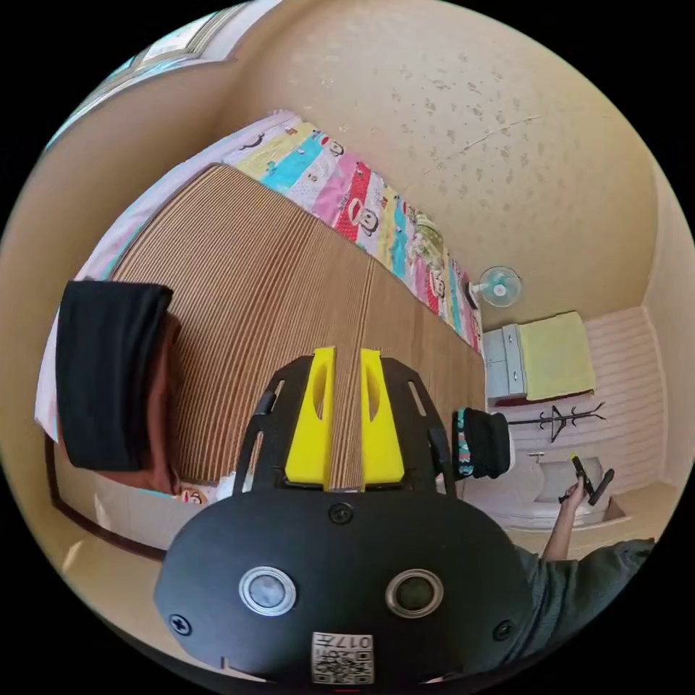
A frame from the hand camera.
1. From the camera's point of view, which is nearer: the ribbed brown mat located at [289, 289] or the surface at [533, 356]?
ribbed brown mat located at [289, 289]
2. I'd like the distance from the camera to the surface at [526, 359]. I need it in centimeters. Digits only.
193.7
